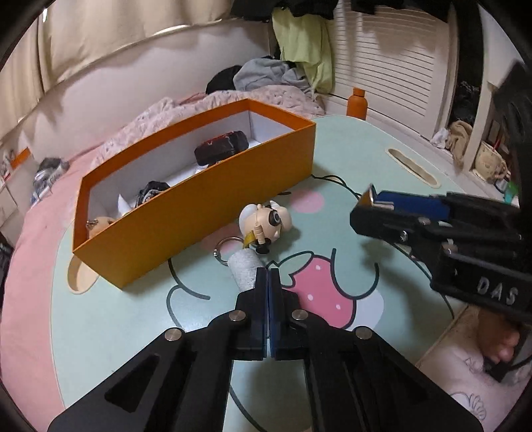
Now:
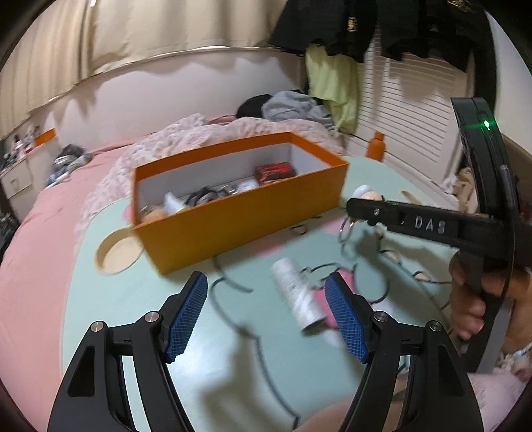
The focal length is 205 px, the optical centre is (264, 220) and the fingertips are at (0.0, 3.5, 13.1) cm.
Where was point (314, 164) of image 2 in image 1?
[277, 130]
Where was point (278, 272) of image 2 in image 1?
[236, 270]
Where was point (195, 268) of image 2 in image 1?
[151, 275]
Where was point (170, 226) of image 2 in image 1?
[110, 239]
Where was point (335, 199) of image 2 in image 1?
[306, 167]
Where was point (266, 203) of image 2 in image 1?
[216, 187]
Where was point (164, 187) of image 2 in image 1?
[117, 188]
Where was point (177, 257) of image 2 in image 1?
[130, 268]
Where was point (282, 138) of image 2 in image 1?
[239, 106]
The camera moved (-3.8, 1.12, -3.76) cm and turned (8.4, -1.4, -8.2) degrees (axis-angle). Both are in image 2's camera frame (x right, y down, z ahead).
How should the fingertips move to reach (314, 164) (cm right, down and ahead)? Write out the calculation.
In image 1: (277, 130)
Lens distortion: small
Without the rotation = (277, 130) rotated by (-8.4, 1.4, 8.2) degrees = (291, 167)
Parallax in x = 291 − 314 = -23 px
Pixels from centre = 291 − 264 = 27 px
Depth = (focal length × move right − pixels from centre × move ahead) ÷ parallax = (205 × (-3.8) − 27 × (-3.76)) ÷ (-23) = (-779 − (-101.52)) ÷ (-23) = -677.48 ÷ (-23) = 29.5 cm
Right of the camera ≈ 7.6 cm
Down from the camera ≈ -8.4 cm
From the fingertips = (right, down, depth) − fingertips = (7.6, -8.4, 29.5) − (0.0, 3.5, 13.1) = (7.6, -11.9, 16.4) cm
Would the fingertips close on that exact spot? no
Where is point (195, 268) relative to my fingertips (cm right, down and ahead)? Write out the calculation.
In image 1: (151, 275)
Lens distortion: too large to triangulate
Depth by eye ≈ 19.4 cm
Right of the camera ≈ -6.9 cm
Down from the camera ≈ 4.7 cm
From the fingertips = (right, down, depth) − fingertips = (-6.9, 4.7, 19.4) − (0.0, 3.5, 13.1) = (-6.9, 1.2, 6.3) cm
Would the fingertips close on that exact spot? no
